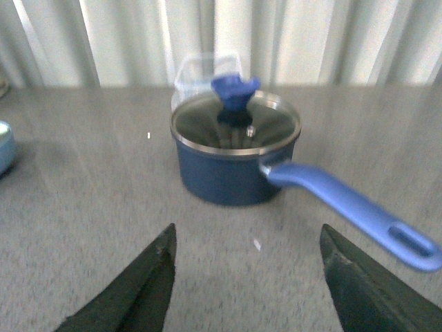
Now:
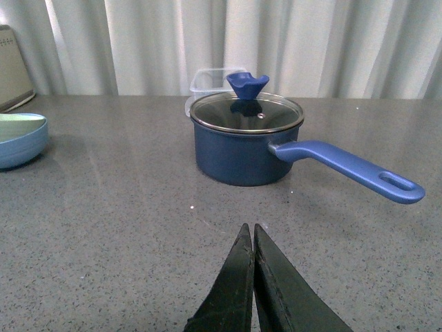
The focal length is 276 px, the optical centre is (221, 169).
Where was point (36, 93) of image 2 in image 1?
[10, 85]
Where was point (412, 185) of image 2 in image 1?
[430, 247]
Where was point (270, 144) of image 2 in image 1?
[261, 167]
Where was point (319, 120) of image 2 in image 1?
[318, 114]
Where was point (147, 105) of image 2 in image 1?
[131, 99]
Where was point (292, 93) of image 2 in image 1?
[290, 80]
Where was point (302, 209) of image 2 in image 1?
[297, 238]
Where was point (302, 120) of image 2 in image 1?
[298, 132]
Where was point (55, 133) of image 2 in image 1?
[27, 139]
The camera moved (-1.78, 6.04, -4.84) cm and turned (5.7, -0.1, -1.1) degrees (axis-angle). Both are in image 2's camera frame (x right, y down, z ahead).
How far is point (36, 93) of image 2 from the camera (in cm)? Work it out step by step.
Same point in image 1: (10, 85)
Lens distortion: small
Corrected for the turn = (10, 85) rotated by (-5.7, 0.1, 1.1) degrees = (17, 110)
Shift in x = 17 − 36 = -19 px
Pixels from centre = 17 − 221 = -204 px
Depth = (focal length × move right − pixels from centre × move ahead) ÷ shift = (276 × (-1.78) − (-204) × (-4.84)) ÷ (-19) = (-491.28 − 987.36) ÷ (-19) = -1478.64 ÷ (-19) = 77.8 cm
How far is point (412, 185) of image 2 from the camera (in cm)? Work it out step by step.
Same point in image 1: (430, 247)
Lens distortion: small
Corrected for the turn = (430, 247) rotated by (-5.7, 0.1, 1.1) degrees = (436, 282)
Shift in y = 282 − 185 = 97 px
Pixels from centre = 282 − 169 = 113 px
Depth = (focal length × move down − pixels from centre × move ahead) ÷ shift = (276 × 6.04 − 113 × (-4.84)) ÷ 97 = (1667.04 − (-546.92)) ÷ 97 = 2213.96 ÷ 97 = 22.8 cm
